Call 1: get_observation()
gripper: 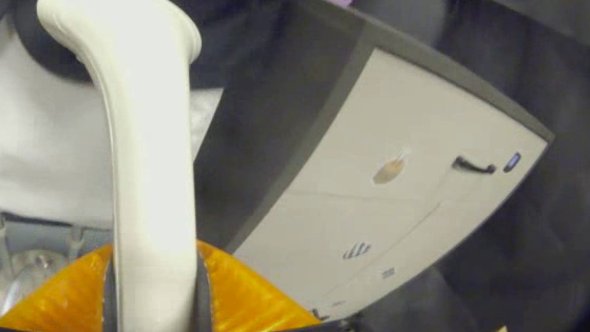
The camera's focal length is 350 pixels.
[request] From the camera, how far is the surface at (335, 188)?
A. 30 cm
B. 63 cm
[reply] A.
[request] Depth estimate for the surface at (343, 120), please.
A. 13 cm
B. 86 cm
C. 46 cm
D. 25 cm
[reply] D.
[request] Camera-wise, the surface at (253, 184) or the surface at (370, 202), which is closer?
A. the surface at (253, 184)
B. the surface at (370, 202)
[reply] A.
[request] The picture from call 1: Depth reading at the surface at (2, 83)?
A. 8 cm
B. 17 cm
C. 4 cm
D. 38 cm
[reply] B.
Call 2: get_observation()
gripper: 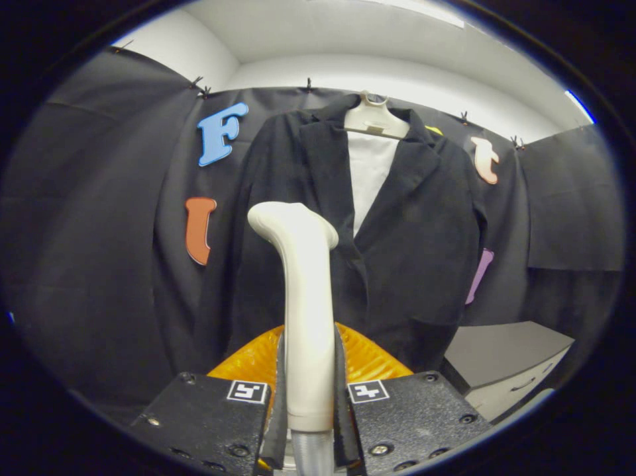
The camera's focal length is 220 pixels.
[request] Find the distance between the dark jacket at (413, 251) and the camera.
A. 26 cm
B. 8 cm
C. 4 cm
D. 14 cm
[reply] A.
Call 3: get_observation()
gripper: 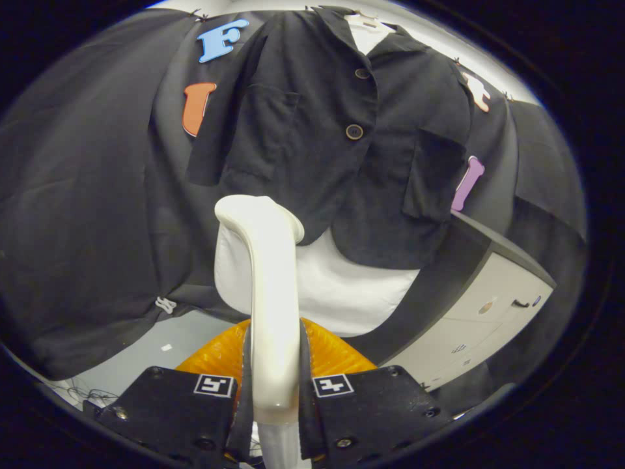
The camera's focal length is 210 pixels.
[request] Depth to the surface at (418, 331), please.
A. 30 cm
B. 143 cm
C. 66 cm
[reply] A.
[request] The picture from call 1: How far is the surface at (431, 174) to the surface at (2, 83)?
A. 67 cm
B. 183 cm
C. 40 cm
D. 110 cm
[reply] C.
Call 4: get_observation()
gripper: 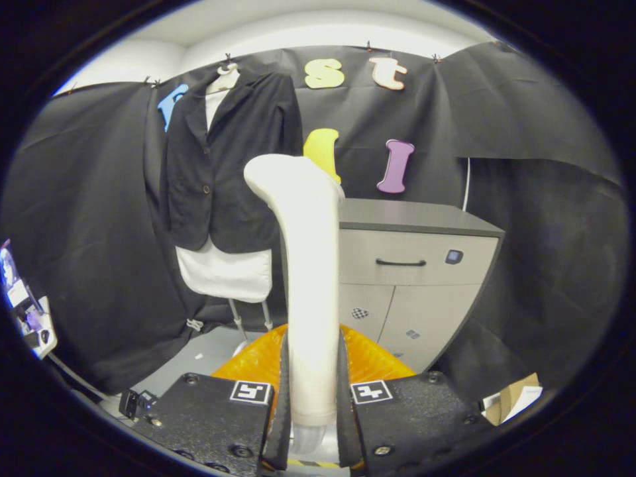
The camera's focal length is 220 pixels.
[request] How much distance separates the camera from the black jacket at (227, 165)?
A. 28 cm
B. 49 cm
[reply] B.
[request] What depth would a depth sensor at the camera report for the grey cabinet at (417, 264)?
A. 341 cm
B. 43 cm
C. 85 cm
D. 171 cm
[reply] B.
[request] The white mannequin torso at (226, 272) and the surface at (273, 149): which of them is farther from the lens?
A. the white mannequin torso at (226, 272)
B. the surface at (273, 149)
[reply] A.
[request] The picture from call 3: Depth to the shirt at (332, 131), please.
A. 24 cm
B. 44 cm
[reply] A.
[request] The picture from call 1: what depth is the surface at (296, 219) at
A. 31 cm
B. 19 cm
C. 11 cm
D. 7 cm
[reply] A.
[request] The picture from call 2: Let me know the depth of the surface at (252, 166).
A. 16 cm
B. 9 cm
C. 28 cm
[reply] C.
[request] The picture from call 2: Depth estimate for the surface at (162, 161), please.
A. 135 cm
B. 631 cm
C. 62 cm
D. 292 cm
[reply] C.
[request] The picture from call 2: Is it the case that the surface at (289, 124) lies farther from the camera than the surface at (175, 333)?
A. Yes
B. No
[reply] B.
